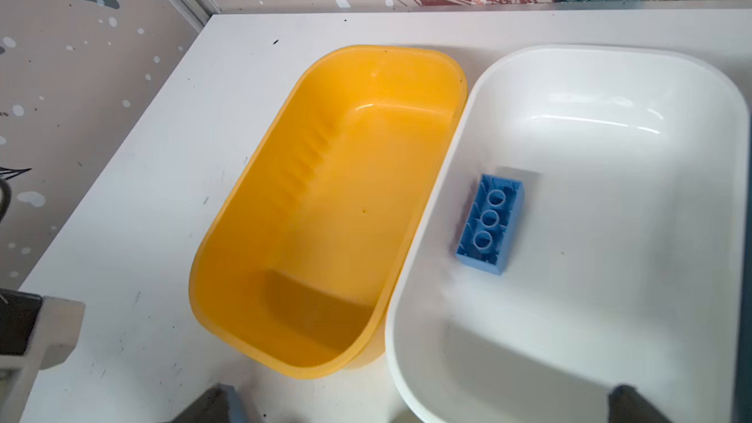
If the image were mirrored left to right before planning, on which side, right or left, would the white container at (616, 129) appear?
1) right 2) left
Answer: 2
Would nudging the blue lego at (499, 196) a little to the left in the camera's view make the gap between the blue lego at (499, 196) and the gripper larger or smaller?
1) smaller 2) larger
Answer: 1
